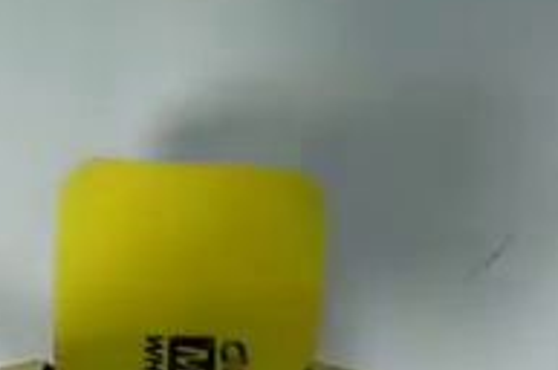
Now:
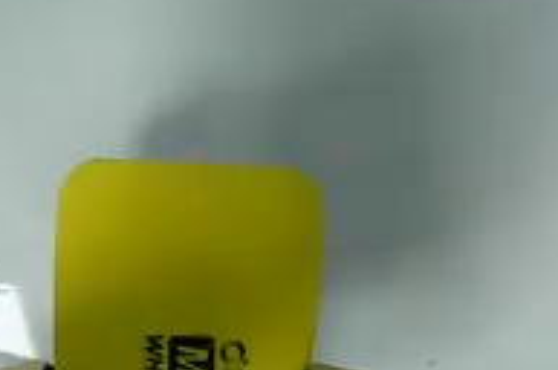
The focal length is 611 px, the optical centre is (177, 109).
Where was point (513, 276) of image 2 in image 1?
out of view
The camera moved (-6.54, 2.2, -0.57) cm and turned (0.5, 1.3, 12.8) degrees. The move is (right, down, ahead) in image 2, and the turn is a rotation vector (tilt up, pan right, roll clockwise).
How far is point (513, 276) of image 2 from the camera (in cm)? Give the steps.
In image 1: out of view, so can't triangulate
Depth ≈ 17.4 cm
